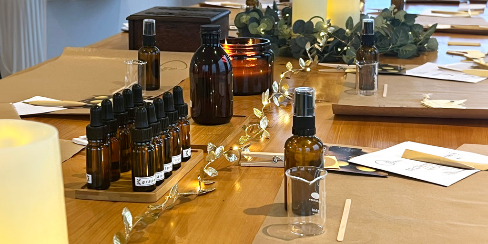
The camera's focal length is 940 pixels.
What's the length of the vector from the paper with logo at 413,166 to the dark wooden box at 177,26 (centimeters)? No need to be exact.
Approx. 84 centimeters.
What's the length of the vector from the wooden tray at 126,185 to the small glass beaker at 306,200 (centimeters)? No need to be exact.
Approx. 20 centimeters.
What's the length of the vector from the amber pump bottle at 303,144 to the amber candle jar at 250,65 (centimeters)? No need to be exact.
Approx. 50 centimeters.
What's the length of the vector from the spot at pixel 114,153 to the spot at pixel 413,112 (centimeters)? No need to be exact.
Approx. 46 centimeters.
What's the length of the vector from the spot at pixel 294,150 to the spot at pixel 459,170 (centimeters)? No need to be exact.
Approx. 21 centimeters.
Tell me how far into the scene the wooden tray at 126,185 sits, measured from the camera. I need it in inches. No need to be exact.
Approx. 37 inches.
